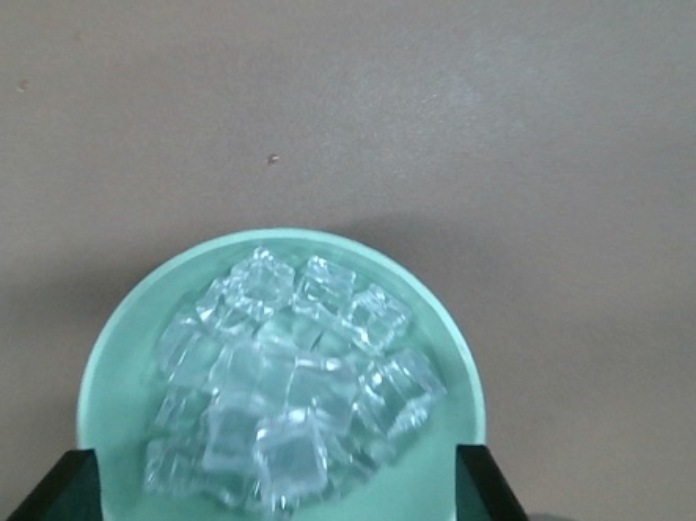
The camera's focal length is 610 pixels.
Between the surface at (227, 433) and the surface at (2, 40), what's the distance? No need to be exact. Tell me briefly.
About 18 cm.
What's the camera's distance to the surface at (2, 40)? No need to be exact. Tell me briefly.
Approximately 23 cm.
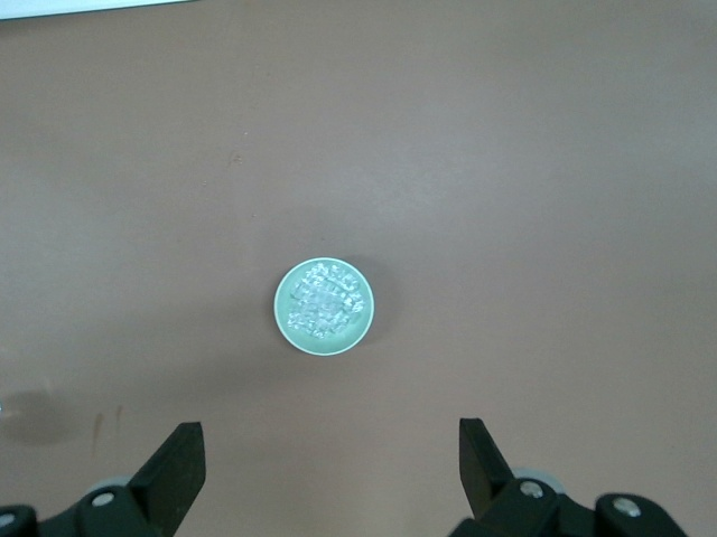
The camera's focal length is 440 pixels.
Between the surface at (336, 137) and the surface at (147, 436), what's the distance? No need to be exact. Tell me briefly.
About 53 cm.
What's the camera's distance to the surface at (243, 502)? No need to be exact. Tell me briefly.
Approximately 66 cm.
